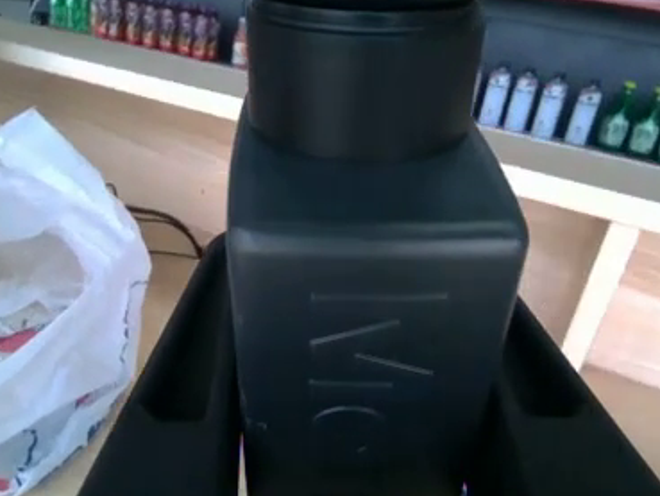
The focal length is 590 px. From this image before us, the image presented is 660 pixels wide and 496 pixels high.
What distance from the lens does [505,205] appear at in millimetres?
71

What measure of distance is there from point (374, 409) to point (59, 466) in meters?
0.289

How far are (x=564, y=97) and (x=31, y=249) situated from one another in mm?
1581

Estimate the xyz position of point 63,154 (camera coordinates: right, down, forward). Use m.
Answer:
(-0.189, -0.066, 0.408)

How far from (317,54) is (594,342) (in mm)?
496

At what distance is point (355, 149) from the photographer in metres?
0.074

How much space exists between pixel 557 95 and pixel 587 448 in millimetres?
1763

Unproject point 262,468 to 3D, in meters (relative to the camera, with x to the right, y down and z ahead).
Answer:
(-0.010, 0.033, 0.087)

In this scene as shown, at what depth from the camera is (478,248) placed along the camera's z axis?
0.067 metres

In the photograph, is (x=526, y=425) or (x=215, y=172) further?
(x=215, y=172)

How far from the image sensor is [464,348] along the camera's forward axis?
0.075m

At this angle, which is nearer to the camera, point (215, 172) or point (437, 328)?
point (437, 328)

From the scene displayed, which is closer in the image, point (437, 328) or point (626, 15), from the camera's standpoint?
point (437, 328)

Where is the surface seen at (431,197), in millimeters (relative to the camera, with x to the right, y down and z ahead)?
(12, -6, 71)

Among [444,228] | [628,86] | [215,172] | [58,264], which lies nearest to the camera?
[444,228]

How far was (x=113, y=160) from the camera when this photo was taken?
63.5cm

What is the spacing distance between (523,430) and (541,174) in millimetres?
334

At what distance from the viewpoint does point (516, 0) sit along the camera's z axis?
1.739m

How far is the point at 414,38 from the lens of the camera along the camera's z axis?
0.223 ft

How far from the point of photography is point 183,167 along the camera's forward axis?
605mm

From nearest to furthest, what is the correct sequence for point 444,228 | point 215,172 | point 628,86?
point 444,228 → point 215,172 → point 628,86

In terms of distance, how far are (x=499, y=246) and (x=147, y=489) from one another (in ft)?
0.163

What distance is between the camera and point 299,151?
7.6 centimetres
